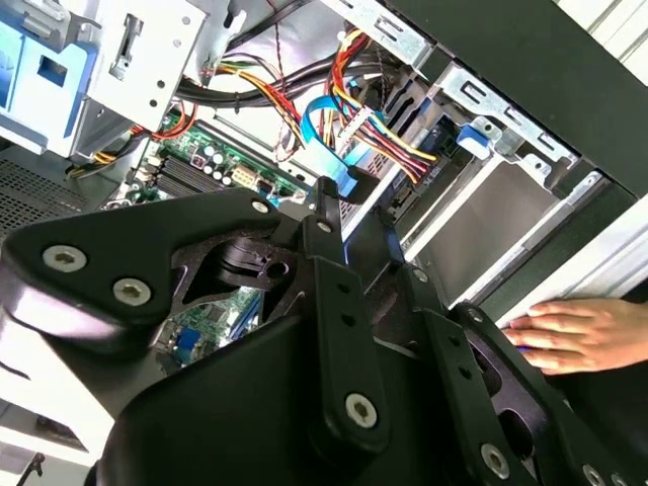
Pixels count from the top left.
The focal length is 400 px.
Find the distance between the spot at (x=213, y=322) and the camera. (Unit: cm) The spot at (x=213, y=322) sits about 45.6 centimetres away.
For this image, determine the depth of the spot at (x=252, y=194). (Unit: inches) About 4.6 inches.
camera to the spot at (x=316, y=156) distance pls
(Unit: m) It's 0.170 metres away.
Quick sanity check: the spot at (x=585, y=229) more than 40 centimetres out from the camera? No
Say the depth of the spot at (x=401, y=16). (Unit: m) Estimated at 0.161 metres.
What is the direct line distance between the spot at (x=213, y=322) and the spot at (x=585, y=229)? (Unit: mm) Estimated: 375 millimetres.
